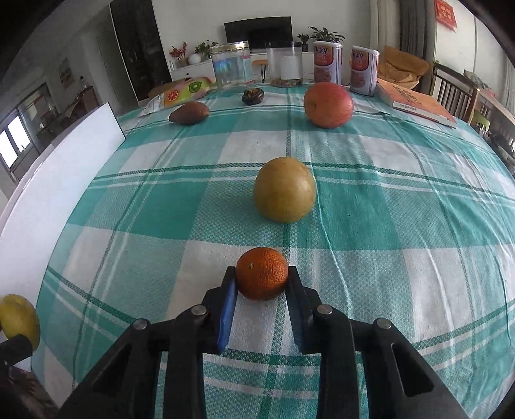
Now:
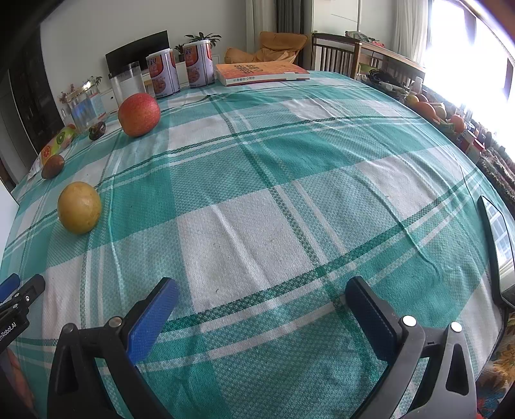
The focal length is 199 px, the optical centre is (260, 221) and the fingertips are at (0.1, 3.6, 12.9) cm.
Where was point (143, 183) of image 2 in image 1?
[355, 192]
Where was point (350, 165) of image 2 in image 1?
[493, 245]
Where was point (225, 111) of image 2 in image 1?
[407, 142]
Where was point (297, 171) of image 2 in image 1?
[470, 239]
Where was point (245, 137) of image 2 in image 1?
[434, 184]
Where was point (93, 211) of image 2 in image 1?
[311, 203]
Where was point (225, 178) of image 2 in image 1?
[431, 224]
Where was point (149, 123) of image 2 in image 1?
[342, 121]
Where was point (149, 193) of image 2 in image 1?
[368, 208]
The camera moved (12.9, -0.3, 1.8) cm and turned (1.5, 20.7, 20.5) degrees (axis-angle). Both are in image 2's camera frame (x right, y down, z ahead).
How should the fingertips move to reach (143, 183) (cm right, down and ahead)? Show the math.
Match in image 1: (355, 192)
Lens distortion: too large to triangulate
Depth by eye ≈ 17.0 cm
Right of the camera ≈ -11.7 cm
Down from the camera ≈ -3.8 cm
From the fingertips = (right, down, depth) - fingertips = (-11.7, -3.8, 17.0) - (0.1, 3.6, 12.9) = (-11.8, -7.4, 4.1) cm
Between the fingers? no
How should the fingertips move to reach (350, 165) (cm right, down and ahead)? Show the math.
Match in image 1: (493, 245)
Lens distortion: too large to triangulate
Depth by eye ≈ 17.8 cm
Right of the camera ≈ 8.9 cm
Down from the camera ≈ -5.6 cm
From the fingertips = (right, down, depth) - fingertips = (8.9, -5.6, 17.8) - (0.1, 3.6, 12.9) = (8.8, -9.2, 4.9) cm
Between the fingers? no
